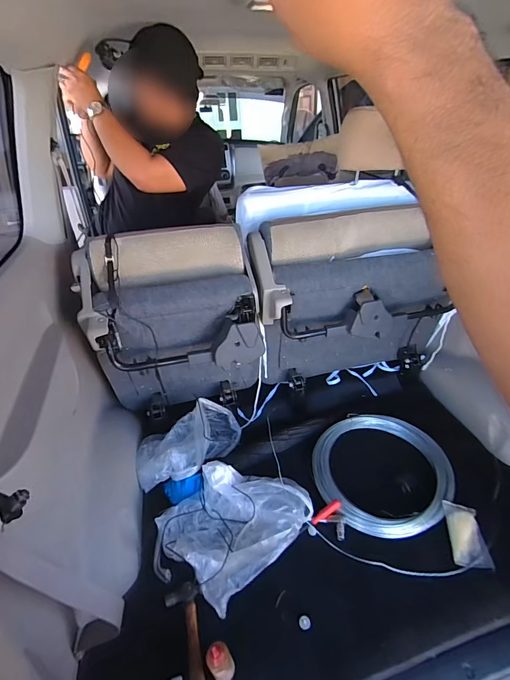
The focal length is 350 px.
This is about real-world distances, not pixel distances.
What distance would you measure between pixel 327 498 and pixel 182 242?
860 mm

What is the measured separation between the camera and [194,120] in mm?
1280

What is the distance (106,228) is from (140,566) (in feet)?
3.644

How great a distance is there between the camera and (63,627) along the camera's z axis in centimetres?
73.8

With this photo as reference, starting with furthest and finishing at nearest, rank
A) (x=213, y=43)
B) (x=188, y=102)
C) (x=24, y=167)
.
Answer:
(x=213, y=43), (x=188, y=102), (x=24, y=167)

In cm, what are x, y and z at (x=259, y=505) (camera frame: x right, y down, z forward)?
(1.5, 44.9, 96.3)

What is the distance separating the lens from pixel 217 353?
0.981 metres

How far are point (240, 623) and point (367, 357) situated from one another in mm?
958

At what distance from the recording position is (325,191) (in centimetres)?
118.2

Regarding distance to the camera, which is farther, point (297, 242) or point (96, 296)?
point (297, 242)

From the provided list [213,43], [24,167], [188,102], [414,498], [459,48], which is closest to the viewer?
[459,48]

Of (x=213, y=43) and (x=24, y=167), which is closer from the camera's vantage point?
(x=24, y=167)

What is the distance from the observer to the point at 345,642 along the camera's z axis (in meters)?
0.805

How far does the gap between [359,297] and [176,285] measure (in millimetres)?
537

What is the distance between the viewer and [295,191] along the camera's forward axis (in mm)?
1192

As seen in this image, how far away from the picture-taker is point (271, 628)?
0.816 m

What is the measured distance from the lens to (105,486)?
962 mm

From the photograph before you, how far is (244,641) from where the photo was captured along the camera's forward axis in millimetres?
798

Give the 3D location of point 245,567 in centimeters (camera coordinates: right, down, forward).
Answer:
(-2.1, 54.4, 85.2)

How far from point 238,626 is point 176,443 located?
500 millimetres

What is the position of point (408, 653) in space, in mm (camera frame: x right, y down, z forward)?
(352, 714, 792)

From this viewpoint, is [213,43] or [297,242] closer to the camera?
[297,242]

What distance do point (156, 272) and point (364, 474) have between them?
36.21 inches
